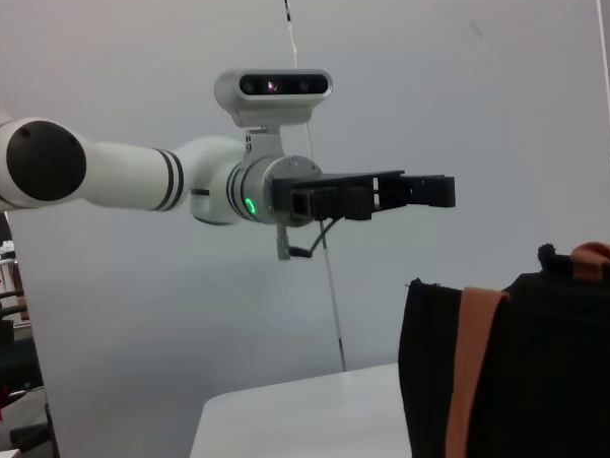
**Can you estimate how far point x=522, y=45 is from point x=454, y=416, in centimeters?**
63.5 centimeters

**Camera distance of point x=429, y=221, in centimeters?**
83.7 centimeters

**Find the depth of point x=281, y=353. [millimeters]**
838 millimeters

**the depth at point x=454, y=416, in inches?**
13.1 inches

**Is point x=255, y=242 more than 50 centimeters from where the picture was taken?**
yes

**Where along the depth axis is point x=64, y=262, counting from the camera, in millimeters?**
810 millimeters

